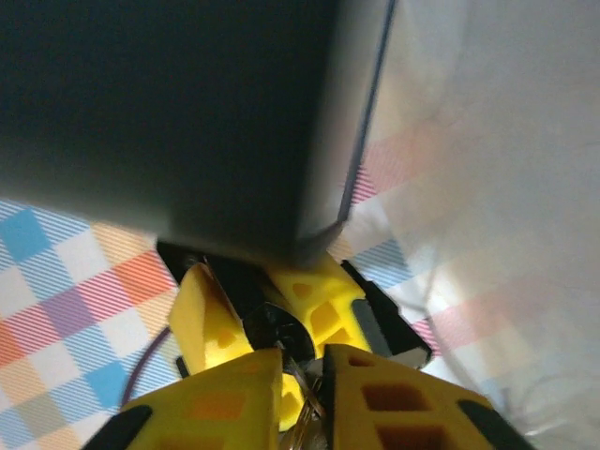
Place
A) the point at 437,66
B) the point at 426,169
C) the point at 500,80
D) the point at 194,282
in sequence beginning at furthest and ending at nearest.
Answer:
the point at 426,169
the point at 437,66
the point at 500,80
the point at 194,282

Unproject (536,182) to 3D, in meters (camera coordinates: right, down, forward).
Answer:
(0.098, -0.018, 0.148)

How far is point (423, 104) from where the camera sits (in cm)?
22.9

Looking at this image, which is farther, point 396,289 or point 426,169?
point 396,289

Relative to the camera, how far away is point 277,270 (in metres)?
0.103

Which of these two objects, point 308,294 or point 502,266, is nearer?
point 308,294

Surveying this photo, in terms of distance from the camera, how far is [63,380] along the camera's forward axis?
29.57 inches

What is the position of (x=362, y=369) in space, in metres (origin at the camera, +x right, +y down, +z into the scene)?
(0.014, 0.029, 0.074)

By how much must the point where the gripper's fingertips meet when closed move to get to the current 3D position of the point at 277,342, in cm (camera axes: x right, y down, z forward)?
(-0.7, -0.3, 0.7)

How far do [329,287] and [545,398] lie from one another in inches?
9.55

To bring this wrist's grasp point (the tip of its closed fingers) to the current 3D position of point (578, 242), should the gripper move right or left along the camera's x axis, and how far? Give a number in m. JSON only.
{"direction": "right", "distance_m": 0.106}

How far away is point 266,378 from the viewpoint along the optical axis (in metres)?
0.072

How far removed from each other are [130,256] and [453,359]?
608mm

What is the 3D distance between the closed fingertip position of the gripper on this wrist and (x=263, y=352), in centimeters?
1.3

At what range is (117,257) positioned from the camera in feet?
2.317

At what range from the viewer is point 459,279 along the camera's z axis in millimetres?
334

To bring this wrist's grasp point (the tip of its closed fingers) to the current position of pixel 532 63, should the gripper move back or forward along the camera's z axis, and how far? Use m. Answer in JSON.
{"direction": "forward", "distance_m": 0.027}

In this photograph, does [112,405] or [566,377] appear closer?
[566,377]

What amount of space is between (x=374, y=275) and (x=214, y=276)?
2.058ft

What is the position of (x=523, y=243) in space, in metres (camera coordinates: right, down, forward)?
(0.114, 0.008, 0.182)

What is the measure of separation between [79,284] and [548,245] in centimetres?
77.4

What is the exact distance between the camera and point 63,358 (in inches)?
29.18

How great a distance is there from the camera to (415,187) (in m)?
0.339

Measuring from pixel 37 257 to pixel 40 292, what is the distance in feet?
0.230

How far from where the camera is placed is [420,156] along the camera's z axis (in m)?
0.281

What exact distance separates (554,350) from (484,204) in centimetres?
9.0

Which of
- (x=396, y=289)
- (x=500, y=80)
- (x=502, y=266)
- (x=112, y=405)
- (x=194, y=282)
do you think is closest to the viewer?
(x=194, y=282)
